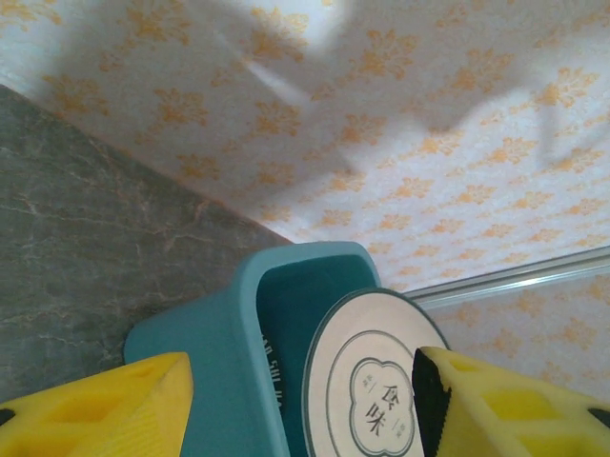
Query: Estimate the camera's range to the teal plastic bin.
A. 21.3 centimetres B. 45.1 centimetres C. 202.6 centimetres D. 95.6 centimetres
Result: B. 45.1 centimetres
